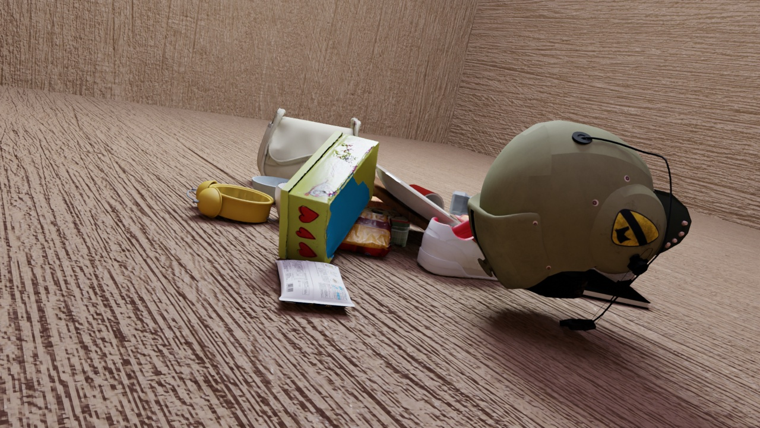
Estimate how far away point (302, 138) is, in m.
1.19
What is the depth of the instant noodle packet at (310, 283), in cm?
68.7
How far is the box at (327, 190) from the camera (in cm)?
83.8
